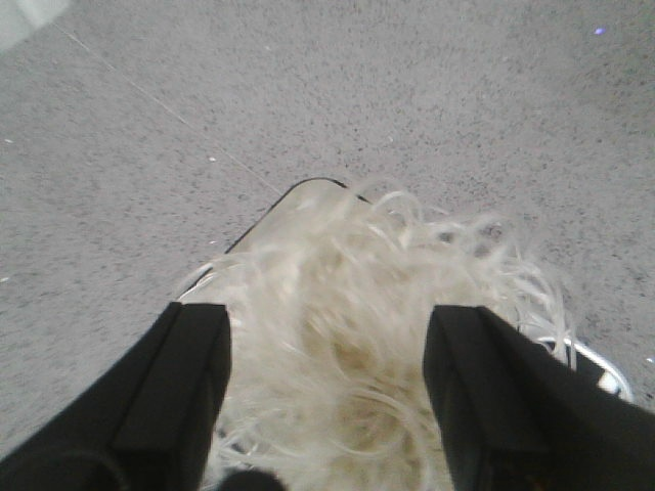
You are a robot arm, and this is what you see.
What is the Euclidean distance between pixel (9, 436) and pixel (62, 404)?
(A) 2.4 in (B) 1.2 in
(B) 1.2 in
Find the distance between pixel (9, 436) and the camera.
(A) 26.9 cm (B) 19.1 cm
(A) 26.9 cm
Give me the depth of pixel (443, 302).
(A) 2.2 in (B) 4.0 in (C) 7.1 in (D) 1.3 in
(C) 7.1 in
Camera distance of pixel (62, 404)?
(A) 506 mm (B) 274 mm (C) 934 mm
(B) 274 mm
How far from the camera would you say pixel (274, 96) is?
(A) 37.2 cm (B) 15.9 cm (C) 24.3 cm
(A) 37.2 cm
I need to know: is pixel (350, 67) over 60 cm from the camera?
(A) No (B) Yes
(A) No
